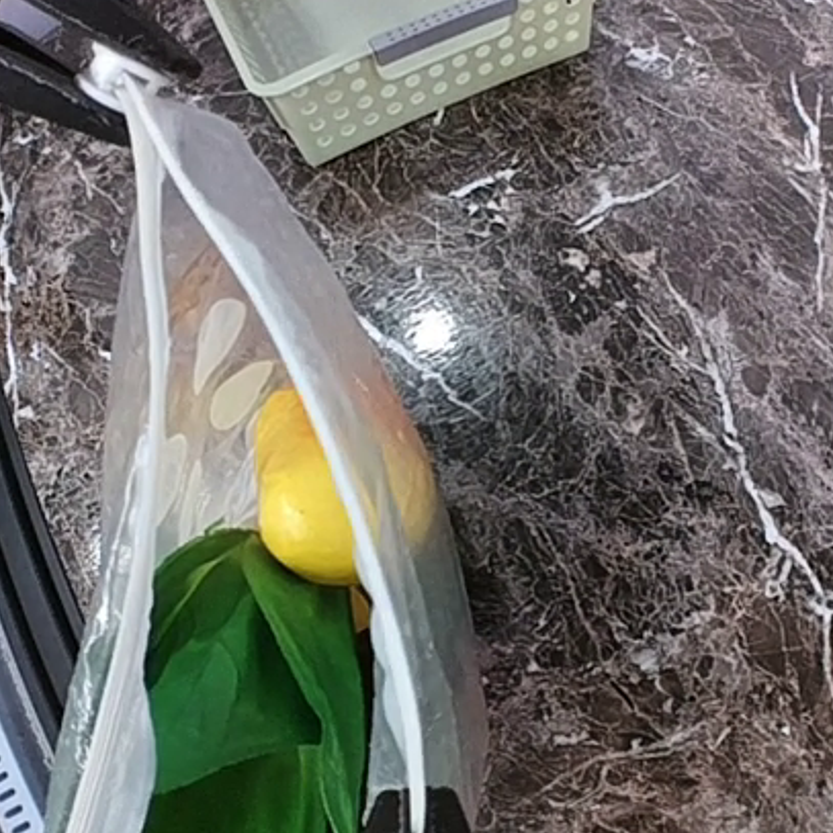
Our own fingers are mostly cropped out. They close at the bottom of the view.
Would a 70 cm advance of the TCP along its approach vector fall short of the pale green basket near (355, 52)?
no

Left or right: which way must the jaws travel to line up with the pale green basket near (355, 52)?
left

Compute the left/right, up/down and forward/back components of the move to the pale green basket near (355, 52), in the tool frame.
left 3.1 cm, up 13.8 cm and forward 30.2 cm

